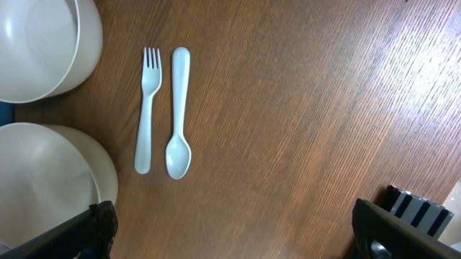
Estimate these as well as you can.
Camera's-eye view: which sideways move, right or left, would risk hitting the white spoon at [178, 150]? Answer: left
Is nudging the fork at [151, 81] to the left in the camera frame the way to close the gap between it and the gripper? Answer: no
